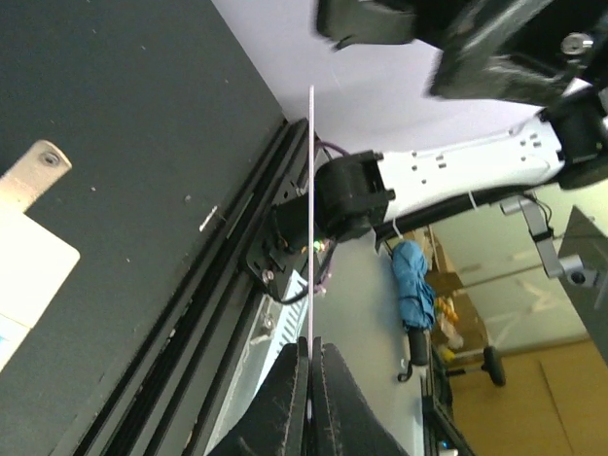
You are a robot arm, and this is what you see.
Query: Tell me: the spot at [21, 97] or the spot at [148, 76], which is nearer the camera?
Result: spot at [21, 97]
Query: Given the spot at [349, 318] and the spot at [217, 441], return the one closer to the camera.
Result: spot at [217, 441]
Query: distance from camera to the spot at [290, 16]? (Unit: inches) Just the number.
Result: 24.8
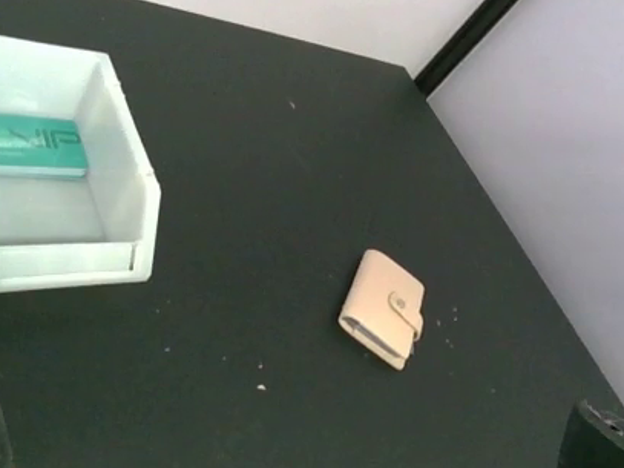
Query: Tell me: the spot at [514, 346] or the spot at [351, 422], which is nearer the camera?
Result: spot at [351, 422]
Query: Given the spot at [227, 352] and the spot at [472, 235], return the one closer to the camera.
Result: spot at [227, 352]
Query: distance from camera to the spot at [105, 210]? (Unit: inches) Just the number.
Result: 18.1
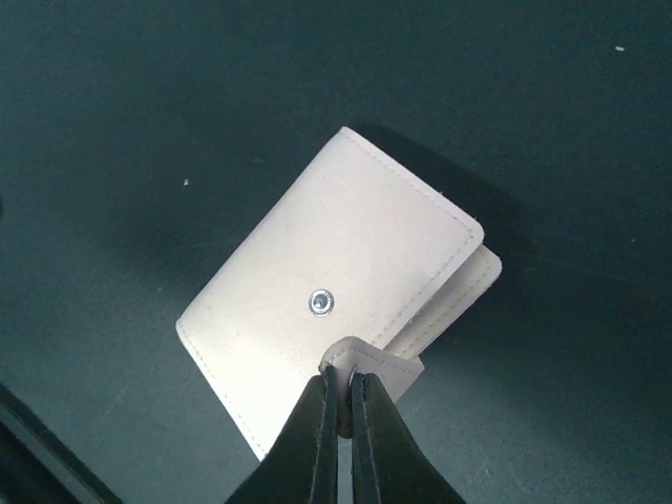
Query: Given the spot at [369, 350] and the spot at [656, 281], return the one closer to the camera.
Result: spot at [369, 350]
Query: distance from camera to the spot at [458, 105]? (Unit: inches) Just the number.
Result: 6.2
